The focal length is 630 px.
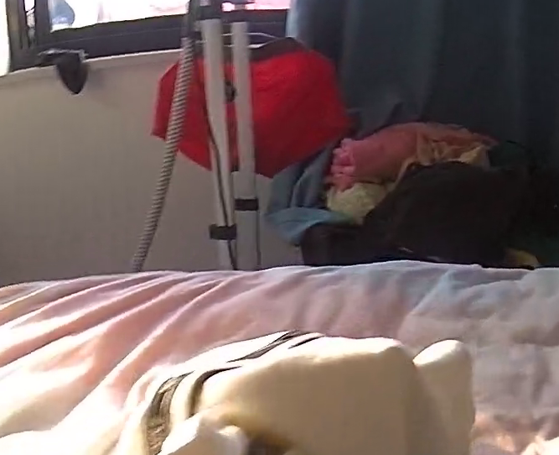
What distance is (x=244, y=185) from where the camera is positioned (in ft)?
4.424

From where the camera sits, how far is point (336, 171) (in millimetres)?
1453

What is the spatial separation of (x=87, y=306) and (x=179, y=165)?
3.656 ft

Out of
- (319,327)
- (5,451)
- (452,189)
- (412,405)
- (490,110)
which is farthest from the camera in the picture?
(490,110)

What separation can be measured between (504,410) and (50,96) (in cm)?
152.5

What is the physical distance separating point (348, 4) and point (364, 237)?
643 millimetres

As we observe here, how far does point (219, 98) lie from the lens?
1106 millimetres

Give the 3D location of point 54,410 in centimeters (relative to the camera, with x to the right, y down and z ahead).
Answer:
(-16.8, 12.9, 43.0)

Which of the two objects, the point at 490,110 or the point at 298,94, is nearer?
the point at 298,94

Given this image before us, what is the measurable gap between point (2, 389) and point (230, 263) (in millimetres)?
754

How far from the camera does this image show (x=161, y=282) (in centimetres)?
60.8

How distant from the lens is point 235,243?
119.2 centimetres

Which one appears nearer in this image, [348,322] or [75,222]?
[348,322]

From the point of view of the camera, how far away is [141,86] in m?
1.641

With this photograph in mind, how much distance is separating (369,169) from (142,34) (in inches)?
29.41

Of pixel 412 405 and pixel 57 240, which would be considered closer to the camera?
pixel 412 405

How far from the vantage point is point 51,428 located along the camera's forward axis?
412mm

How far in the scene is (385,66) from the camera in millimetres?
1551

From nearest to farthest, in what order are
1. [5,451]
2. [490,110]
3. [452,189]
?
1. [5,451]
2. [452,189]
3. [490,110]

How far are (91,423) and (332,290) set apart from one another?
285 mm

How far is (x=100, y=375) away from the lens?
1.552 ft

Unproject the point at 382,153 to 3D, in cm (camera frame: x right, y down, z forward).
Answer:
(23.1, -17.4, 141.6)

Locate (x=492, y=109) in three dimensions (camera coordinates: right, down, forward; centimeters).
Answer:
(56.5, -34.2, 162.6)
